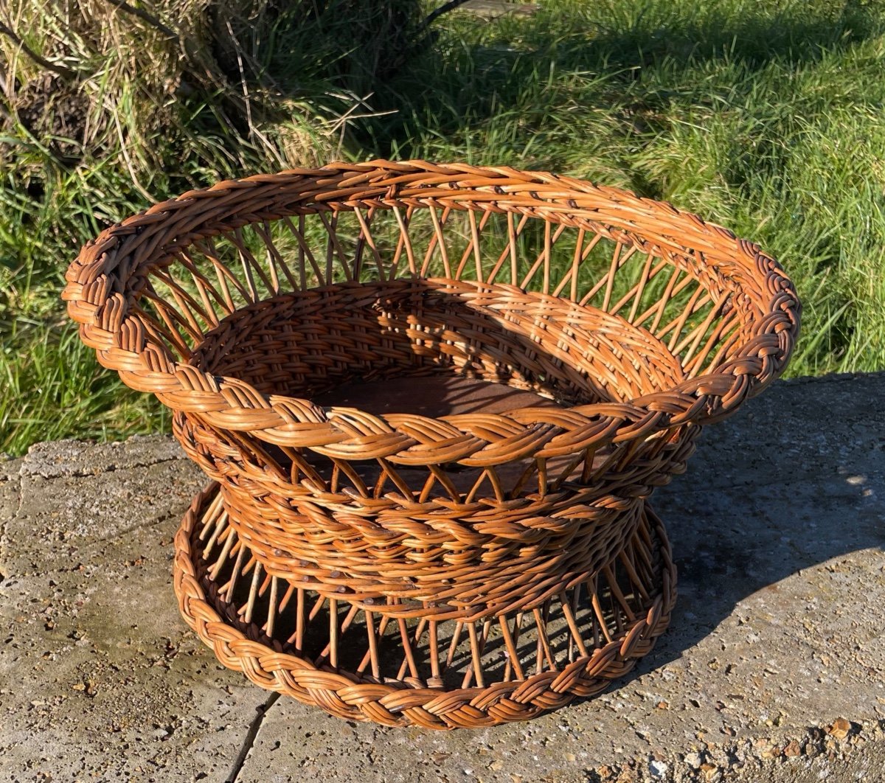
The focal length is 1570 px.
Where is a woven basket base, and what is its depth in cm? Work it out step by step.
Position in the image: (419, 650)
Edge pixels: (185, 618), (649, 646)
Span in pixels = sqrt((649 - 185)**2 + (646 - 618)**2) = 465 px
Actual span ~ 27.7 cm
Depth = focal length * actual span / span in pixels = 1570 * 27.7 / 465 = 93.5 cm
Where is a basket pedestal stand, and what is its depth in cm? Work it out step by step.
Position in the image: (414, 484)
Edge pixels: (101, 362), (754, 394)
Span in pixels = sqrt((754 - 101)**2 + (394 - 362)**2) = 654 px
Actual span ~ 39.9 cm
Depth = focal length * actual span / span in pixels = 1570 * 39.9 / 654 = 95.8 cm
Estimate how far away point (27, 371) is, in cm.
136.0
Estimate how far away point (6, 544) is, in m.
1.053
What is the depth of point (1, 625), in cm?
98.3
